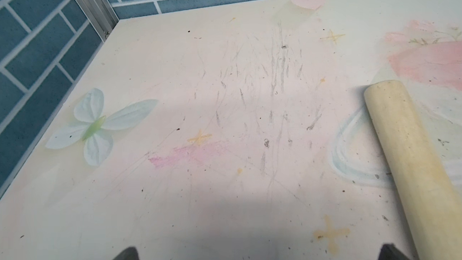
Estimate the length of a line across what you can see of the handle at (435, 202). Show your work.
Actual span ≈ 3.4 cm
Endpoints: (406, 217), (456, 192)
Span in the image = √((456 − 406)² + (217 − 192)²) = 56 px
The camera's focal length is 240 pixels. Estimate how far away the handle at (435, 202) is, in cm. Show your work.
Depth = focal length × actual span ÷ span in the image = 240 × 3.4 ÷ 56 = 14.6 cm
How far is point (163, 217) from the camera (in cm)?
18.6
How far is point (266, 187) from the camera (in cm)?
18.8
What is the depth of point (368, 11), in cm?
31.8
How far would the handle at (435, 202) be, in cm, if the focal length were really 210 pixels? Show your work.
Depth = focal length × actual span ÷ span in the image = 210 × 3.4 ÷ 56 = 12.8 cm
